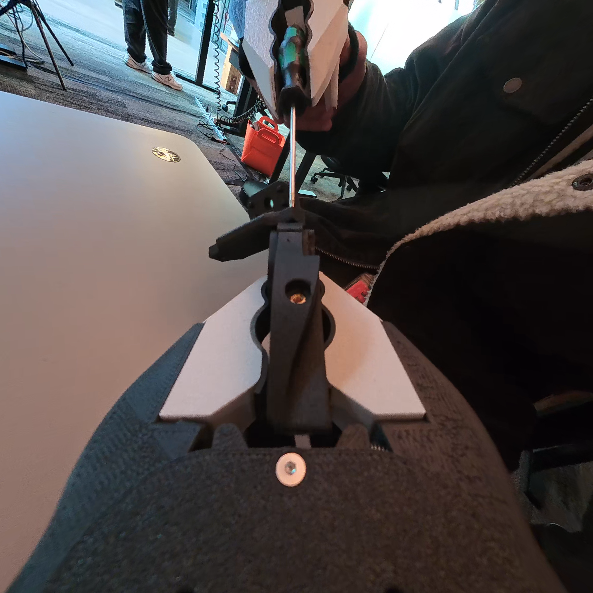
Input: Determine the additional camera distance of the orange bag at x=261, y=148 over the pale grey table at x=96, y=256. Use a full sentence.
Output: The range offset of the orange bag at x=261, y=148 beyond the pale grey table at x=96, y=256 is 1.859 metres.
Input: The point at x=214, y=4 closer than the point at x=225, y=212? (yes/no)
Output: No
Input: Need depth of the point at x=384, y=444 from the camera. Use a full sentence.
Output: The depth at the point at x=384, y=444 is 0.061 metres.
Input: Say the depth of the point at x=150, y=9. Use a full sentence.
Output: The distance from the camera to the point at x=150, y=9 comes out to 2.174 metres.
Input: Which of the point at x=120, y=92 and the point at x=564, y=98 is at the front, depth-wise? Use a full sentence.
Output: Weighing the point at x=120, y=92 against the point at x=564, y=98 for camera distance, the nearer is the point at x=564, y=98.
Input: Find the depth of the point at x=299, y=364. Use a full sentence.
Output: The point at x=299, y=364 is at a depth of 0.072 metres.
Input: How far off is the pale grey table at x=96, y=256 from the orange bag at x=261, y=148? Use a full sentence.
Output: The segment joining the orange bag at x=261, y=148 and the pale grey table at x=96, y=256 has a length of 2.214 metres.
